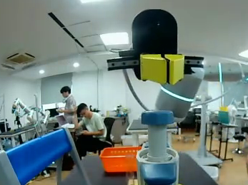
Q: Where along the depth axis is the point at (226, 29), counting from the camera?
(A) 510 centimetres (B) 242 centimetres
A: B
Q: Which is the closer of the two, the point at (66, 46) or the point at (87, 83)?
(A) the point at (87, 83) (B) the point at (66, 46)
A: B
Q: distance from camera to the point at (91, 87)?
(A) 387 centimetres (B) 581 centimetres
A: B
